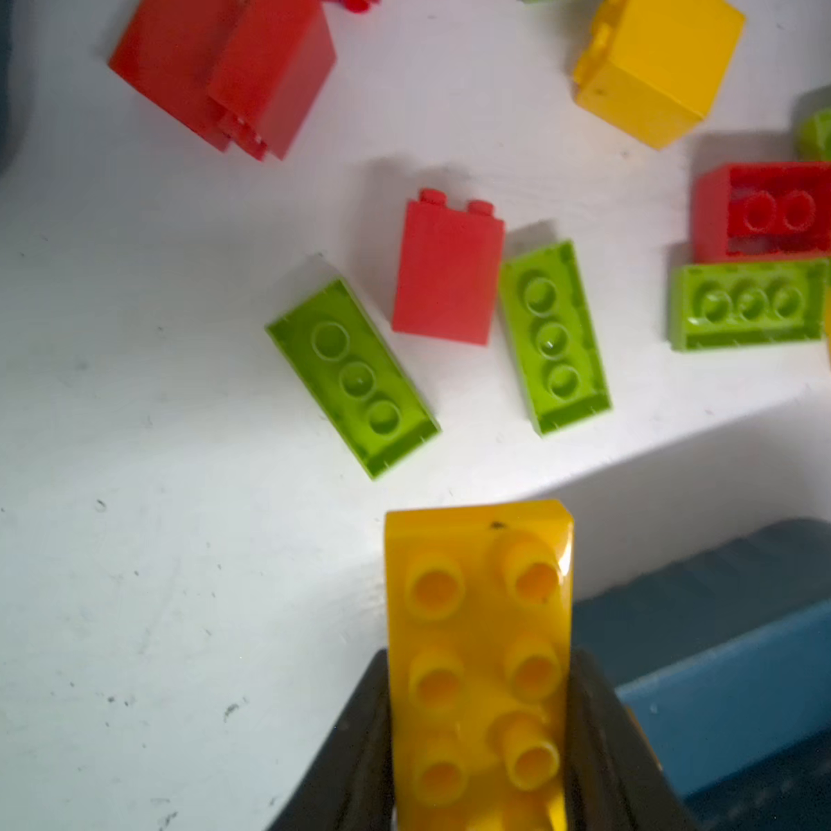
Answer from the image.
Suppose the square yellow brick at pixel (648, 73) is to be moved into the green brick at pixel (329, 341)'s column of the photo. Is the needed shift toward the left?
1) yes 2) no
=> 1
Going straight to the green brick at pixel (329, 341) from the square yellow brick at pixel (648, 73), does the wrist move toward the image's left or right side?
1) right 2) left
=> 2
